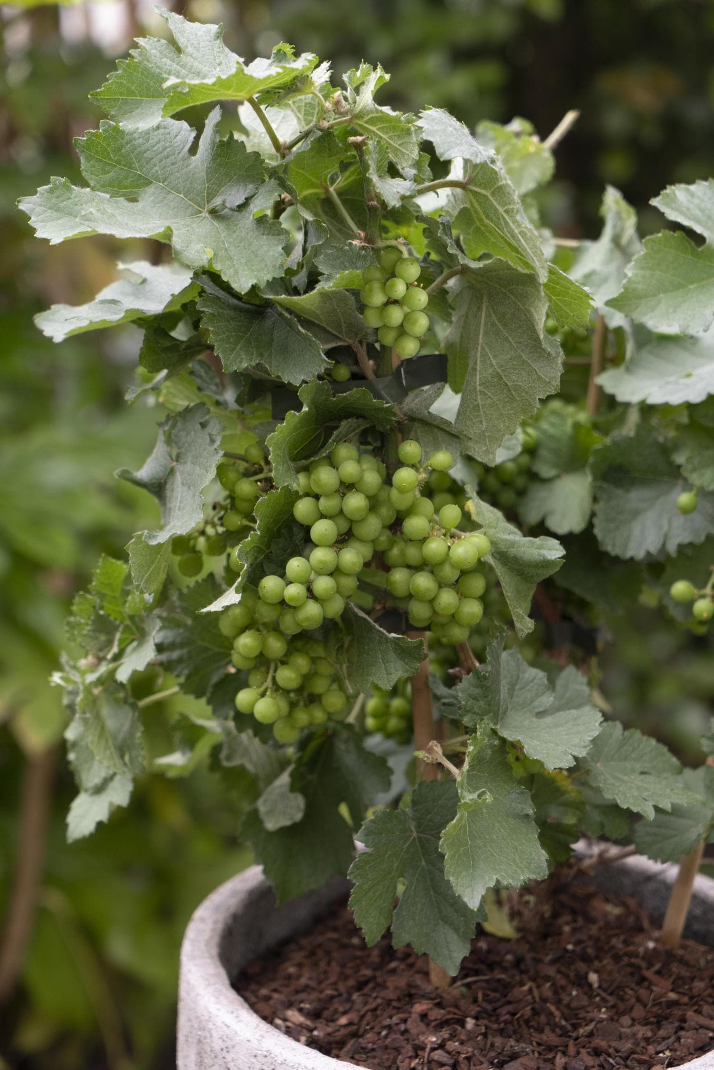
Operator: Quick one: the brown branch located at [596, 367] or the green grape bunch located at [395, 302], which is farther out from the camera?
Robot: brown branch
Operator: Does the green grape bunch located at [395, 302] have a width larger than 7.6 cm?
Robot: No.
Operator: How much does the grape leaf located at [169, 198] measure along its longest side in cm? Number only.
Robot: 13.2
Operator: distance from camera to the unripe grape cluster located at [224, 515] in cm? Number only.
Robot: 84.7
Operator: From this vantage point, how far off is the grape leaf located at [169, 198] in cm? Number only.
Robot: 79.6
